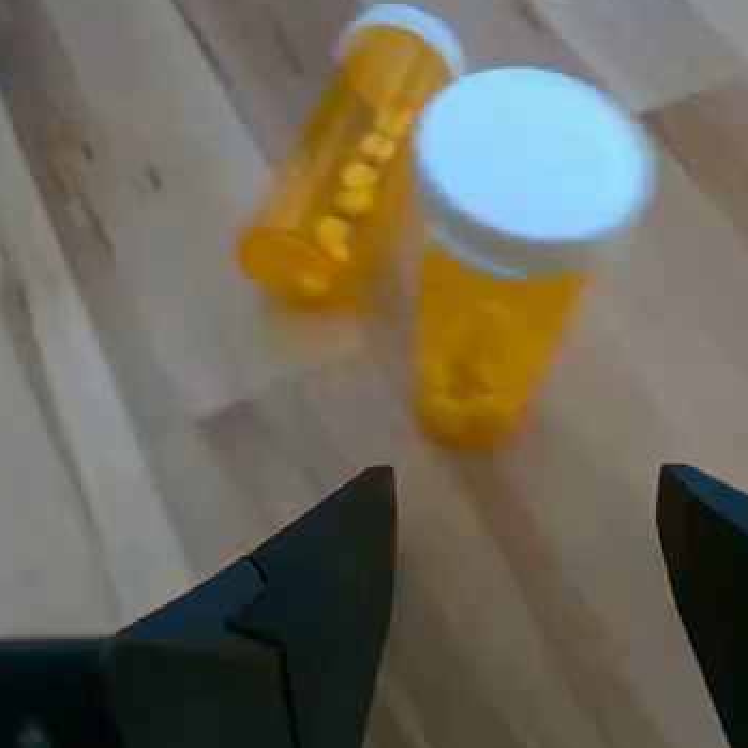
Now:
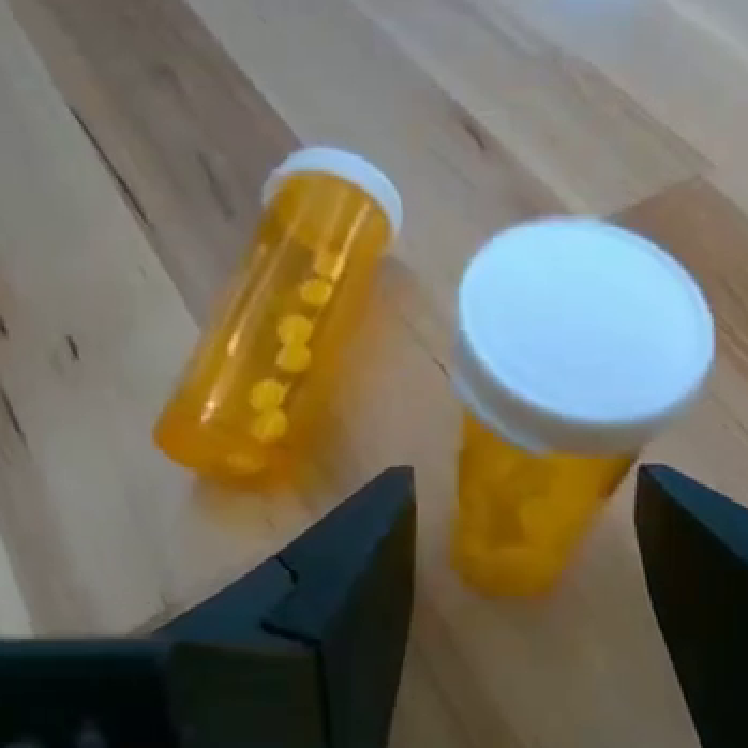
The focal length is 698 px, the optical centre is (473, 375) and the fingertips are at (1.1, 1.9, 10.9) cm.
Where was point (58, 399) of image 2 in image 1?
[143, 220]
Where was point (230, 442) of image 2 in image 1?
[300, 264]
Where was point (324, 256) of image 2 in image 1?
[386, 114]
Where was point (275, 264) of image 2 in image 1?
[343, 116]
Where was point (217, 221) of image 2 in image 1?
[285, 79]
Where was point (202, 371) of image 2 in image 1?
[279, 200]
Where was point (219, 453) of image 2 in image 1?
[291, 272]
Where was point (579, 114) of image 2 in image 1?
[634, 10]
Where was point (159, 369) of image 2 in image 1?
[232, 204]
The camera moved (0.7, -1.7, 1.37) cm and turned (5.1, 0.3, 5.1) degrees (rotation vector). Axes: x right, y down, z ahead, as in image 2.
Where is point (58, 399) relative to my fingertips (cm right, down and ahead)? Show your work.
In image 1: (143, 220)
Lens distortion: small
Without the rotation = (143, 220) rotated by (-5.1, -0.3, -5.1) degrees = (133, 313)
Shift in y = 313 − 399 = -86 px
Pixels from centre = 313 − 375 = -62 px
Depth = (focal length × move down − pixels from centre × move ahead) ÷ shift = (698 × (-1.7) − (-62) × 1.37) ÷ (-86) = (-1186.6 − (-84.94)) ÷ (-86) = -1101.66 ÷ (-86) = 12.8 cm
Right of the camera = (x − centre x) × depth ÷ focal length = (58 − 473) × 12.8 ÷ 698 = -7.6 cm
Down from the camera = (y − centre y) × depth ÷ focal length = (399 − 375) × 12.8 ÷ 698 = 0.4 cm
From the fingertips = (right, down, depth) − fingertips = (-7.6, 0.4, 12.8) − (1.1, 1.9, 10.9) = (-8.7, -1.5, 1.9) cm
If I closed now, would that point be between the fingertips? no
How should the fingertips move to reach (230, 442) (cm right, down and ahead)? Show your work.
In image 1: (300, 264)
Lens distortion: small
Without the rotation = (300, 264) rotated by (-5.1, -0.3, -5.1) degrees = (291, 343)
Shift in y = 343 − 442 = -99 px
Pixels from centre = 343 − 375 = -32 px
Depth = (focal length × move down − pixels from centre × move ahead) ÷ shift = (698 × (-1.7) − (-32) × 1.37) ÷ (-99) = (-1186.6 − (-43.84)) ÷ (-99) = -1142.76 ÷ (-99) = 11.5 cm
Right of the camera = (x − centre x) × depth ÷ focal length = (230 − 473) × 11.5 ÷ 698 = -4.0 cm
Down from the camera = (y − centre y) × depth ÷ focal length = (442 − 375) × 11.5 ÷ 698 = 1.1 cm
From the fingertips = (right, down, depth) − fingertips = (-4.0, 1.1, 11.5) − (1.1, 1.9, 10.9) = (-5.1, -0.8, 0.6) cm
If I closed now, would that point be between the fingertips? no
